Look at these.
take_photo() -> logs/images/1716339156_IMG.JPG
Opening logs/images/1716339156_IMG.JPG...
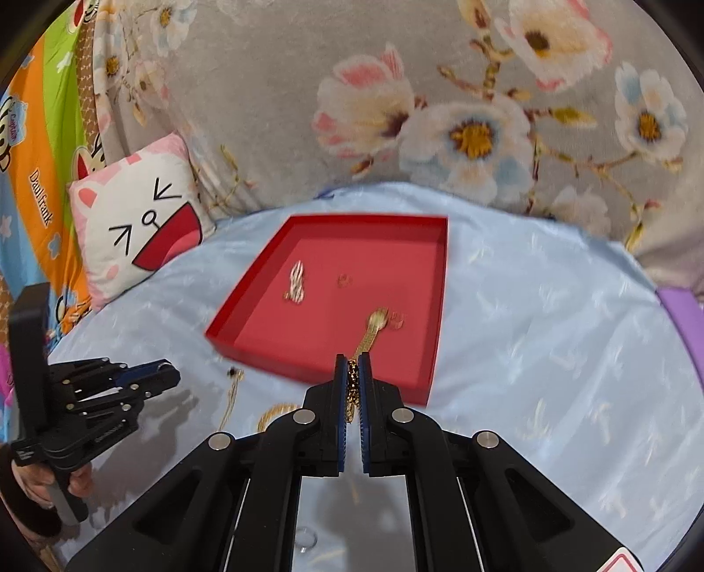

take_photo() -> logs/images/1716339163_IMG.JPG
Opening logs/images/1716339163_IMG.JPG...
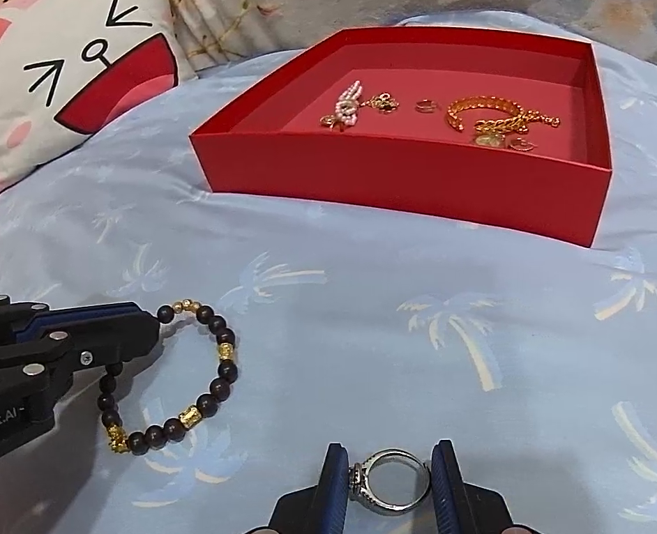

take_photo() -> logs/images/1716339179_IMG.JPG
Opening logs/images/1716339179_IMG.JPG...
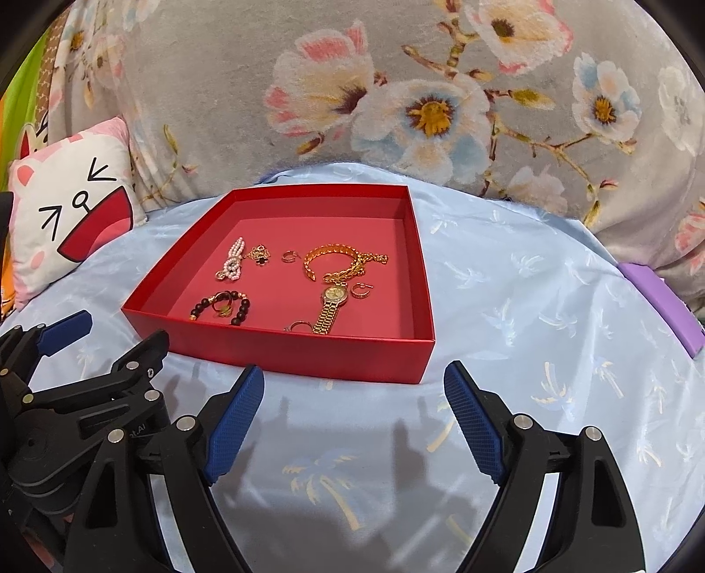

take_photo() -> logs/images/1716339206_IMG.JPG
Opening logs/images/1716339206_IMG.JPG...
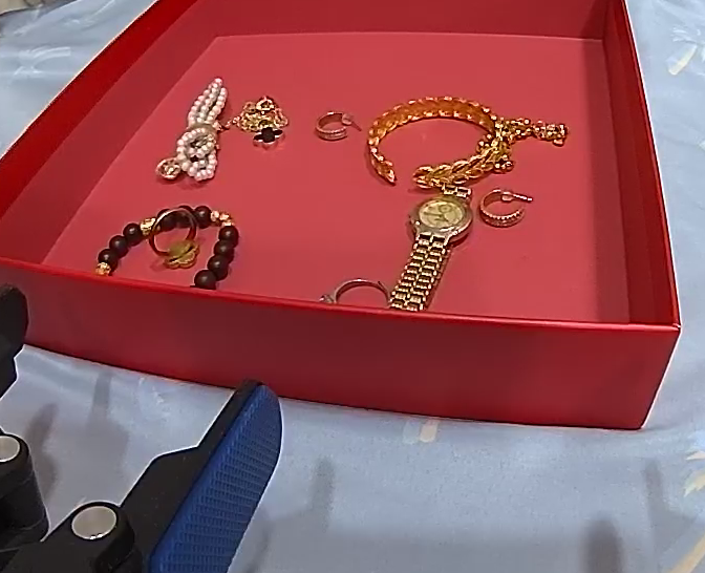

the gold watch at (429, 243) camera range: 22.9 cm
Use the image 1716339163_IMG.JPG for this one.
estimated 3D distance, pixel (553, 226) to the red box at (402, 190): 7.9 cm
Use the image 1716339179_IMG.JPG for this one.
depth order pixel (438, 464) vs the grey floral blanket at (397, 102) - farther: the grey floral blanket at (397, 102)
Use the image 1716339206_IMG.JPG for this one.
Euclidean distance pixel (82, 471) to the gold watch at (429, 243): 14.2 cm
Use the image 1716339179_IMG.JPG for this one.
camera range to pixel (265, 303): 23.9 cm
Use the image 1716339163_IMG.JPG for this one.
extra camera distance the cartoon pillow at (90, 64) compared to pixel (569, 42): 17.5 cm
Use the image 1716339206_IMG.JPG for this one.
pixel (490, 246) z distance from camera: 23.0 cm
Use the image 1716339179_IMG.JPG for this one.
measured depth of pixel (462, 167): 38.0 cm
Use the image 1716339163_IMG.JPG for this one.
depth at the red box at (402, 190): 22.1 cm
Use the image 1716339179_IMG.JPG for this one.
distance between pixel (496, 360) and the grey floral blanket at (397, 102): 36.3 cm
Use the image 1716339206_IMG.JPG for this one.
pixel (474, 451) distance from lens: 17.5 cm
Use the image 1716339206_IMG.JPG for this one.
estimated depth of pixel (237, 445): 10.0 cm
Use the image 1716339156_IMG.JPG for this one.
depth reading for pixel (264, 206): 57.5 cm
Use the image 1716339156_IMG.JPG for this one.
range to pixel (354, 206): 45.0 cm
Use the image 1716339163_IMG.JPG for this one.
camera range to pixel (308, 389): 15.1 cm
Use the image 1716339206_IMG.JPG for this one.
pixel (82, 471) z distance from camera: 18.4 cm
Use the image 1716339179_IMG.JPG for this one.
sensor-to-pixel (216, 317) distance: 22.6 cm
